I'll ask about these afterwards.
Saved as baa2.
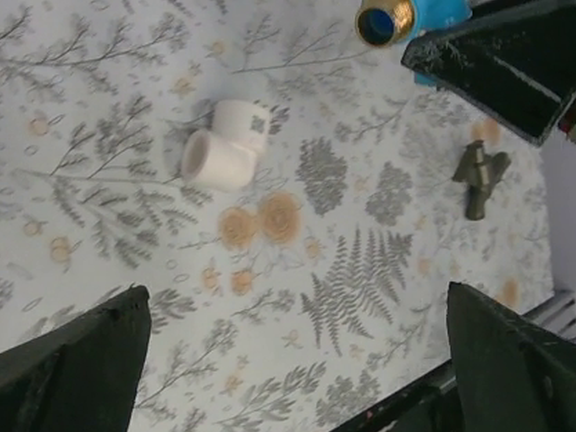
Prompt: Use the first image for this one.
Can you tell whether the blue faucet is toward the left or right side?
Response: Right.

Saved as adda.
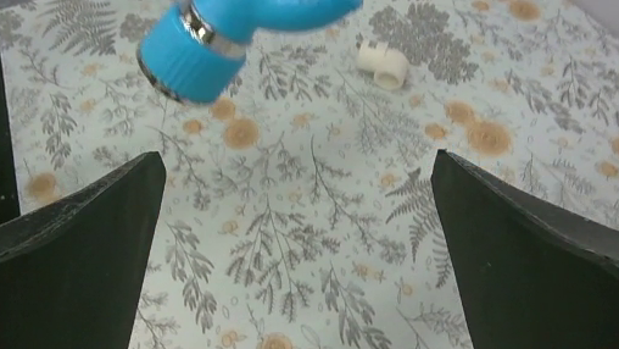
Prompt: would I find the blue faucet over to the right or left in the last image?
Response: Left.

